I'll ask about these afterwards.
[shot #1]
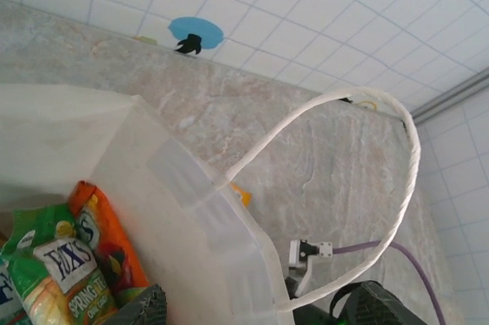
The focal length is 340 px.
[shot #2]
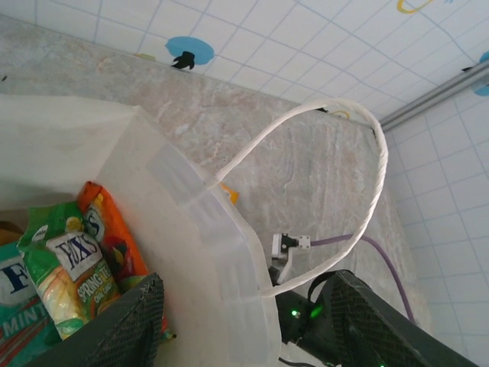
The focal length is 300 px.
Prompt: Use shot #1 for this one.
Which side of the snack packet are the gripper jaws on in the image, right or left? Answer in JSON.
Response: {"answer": "right"}

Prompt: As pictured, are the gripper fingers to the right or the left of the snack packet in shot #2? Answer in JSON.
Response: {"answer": "right"}

